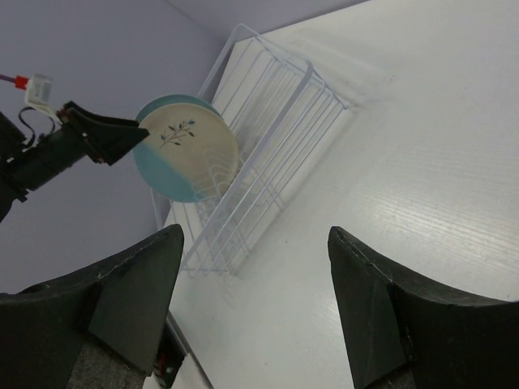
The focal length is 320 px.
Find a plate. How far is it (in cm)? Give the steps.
Position in the image: (188, 158)
Opposite edges: (134, 152), (238, 152)
Span in the image = 238 − 134 = 104 px
True span ≈ 20.5 cm
Distance = focal length × true span / span in the image = 320 × 20.5 / 104 = 63.1 cm
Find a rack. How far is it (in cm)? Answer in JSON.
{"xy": [268, 91], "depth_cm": 68.0}
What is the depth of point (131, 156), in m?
0.86
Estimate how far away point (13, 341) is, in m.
0.05
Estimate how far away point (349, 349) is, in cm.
11.1
